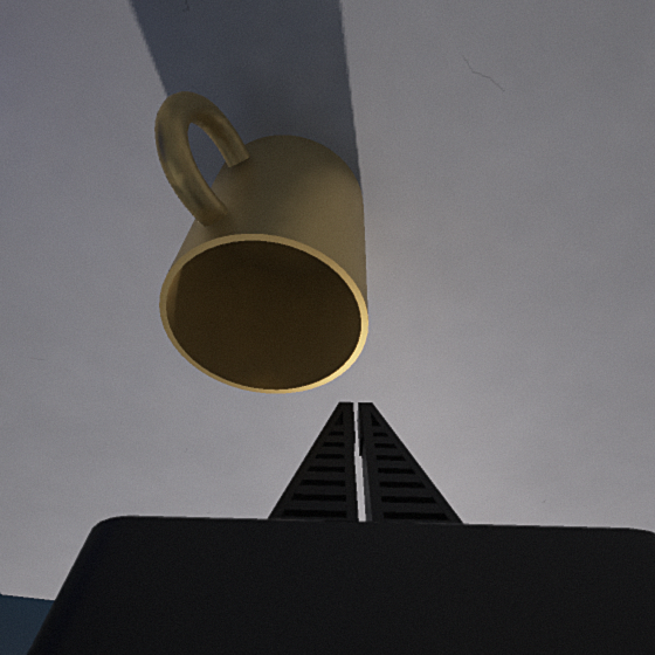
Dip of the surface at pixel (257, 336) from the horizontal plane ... 90°
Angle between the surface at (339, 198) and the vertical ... 0°
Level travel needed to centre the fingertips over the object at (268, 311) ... 33 mm
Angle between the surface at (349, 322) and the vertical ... 0°
